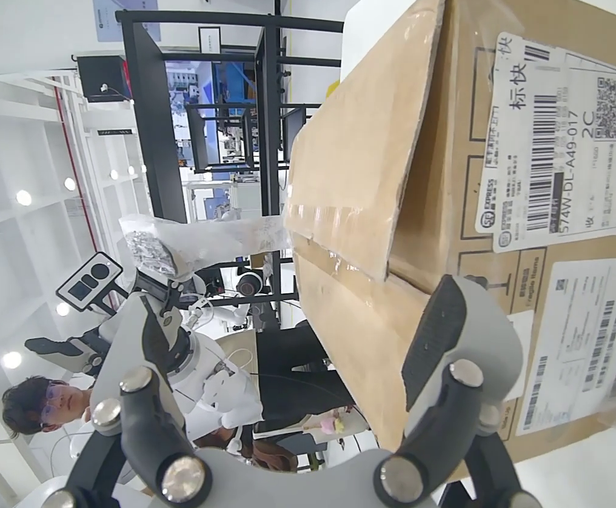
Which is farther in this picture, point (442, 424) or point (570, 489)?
point (570, 489)

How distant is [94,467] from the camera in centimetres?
6.5

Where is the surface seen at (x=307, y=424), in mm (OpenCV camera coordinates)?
(-10, 737, 1229)

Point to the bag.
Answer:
(196, 239)

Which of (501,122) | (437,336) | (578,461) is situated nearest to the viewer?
(437,336)

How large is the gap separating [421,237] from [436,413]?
0.08m

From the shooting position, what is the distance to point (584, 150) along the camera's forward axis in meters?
0.13

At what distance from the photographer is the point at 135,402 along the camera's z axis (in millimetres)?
70

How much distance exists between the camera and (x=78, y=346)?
232 millimetres

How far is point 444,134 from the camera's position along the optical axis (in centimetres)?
11.4

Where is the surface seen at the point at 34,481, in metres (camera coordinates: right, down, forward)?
(-2.927, 2.421, 2.771)

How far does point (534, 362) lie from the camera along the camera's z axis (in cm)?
14.6

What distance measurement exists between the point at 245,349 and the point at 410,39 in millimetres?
990

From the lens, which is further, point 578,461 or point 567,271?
point 578,461

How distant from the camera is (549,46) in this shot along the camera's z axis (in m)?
0.11

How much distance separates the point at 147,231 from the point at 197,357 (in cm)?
18.8

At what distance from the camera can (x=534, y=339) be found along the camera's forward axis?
0.469ft

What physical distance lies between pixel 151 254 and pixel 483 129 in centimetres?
25.9
